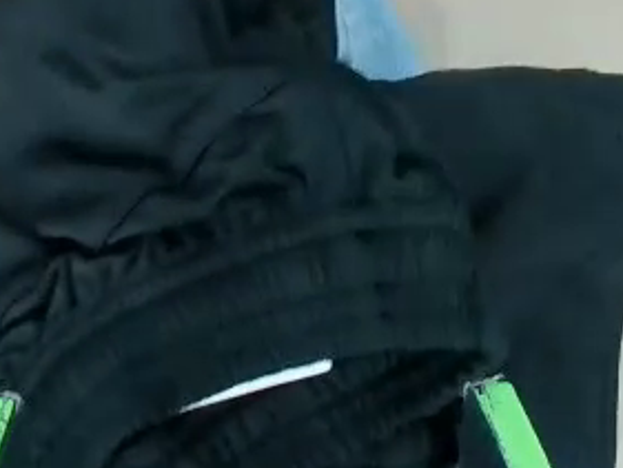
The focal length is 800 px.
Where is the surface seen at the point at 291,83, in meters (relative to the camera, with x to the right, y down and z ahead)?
(-0.004, -0.035, 0.183)

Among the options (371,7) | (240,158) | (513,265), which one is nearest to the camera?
(240,158)

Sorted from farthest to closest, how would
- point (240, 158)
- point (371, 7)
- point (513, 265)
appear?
point (371, 7) → point (513, 265) → point (240, 158)

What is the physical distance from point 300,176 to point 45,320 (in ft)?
0.27

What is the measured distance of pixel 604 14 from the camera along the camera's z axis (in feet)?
0.93

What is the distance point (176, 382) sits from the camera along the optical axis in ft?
0.64

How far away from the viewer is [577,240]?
0.702 ft

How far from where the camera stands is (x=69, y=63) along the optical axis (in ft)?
0.66

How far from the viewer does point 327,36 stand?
230 millimetres

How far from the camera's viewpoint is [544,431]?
23.0 centimetres

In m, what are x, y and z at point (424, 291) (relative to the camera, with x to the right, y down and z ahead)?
(0.026, 0.013, 0.182)

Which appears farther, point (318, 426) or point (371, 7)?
point (371, 7)

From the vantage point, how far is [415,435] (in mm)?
213

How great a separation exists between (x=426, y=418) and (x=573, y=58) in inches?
5.88

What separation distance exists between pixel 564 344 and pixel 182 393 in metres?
0.11

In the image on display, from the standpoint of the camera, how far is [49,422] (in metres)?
0.20

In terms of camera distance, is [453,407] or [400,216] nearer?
[400,216]

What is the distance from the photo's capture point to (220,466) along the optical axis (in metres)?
0.20

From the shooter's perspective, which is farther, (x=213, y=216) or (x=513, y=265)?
(x=513, y=265)

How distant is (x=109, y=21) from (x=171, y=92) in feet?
0.09

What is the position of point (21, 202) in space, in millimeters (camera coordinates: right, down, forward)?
(-83, -8, 220)

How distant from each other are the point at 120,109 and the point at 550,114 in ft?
0.38

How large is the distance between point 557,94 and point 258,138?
0.09 metres
